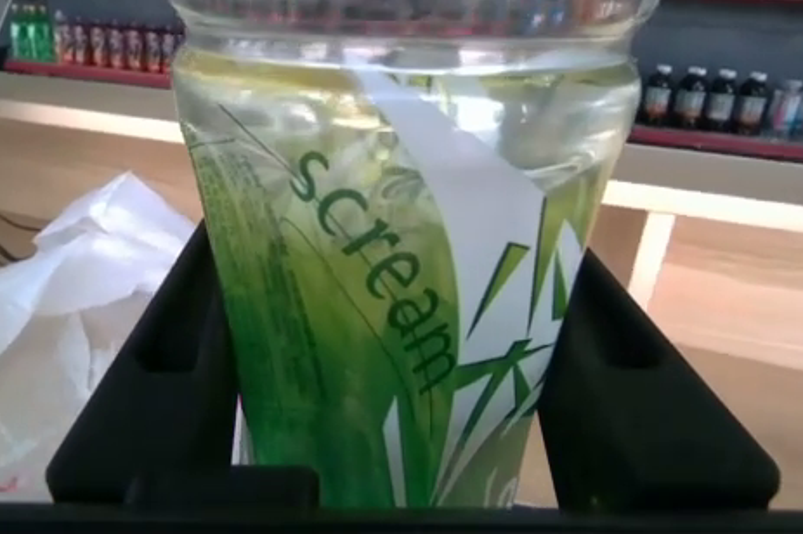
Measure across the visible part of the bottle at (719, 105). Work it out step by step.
Actual size ~ 17.1 cm
Opposite edges: (714, 130), (727, 70)
Size in pixels = sqrt((727 - 714)**2 + (130 - 70)**2) = 61 px
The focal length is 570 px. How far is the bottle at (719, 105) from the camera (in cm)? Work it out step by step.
Distance = focal length * actual size / size in pixels = 570 * 17.1 / 61 = 159.8 cm
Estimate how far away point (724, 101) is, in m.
1.611
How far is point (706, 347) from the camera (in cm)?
48.1
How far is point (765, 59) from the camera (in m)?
1.697
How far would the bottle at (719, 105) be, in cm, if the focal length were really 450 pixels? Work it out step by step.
Distance = focal length * actual size / size in pixels = 450 * 17.1 / 61 = 126.1 cm
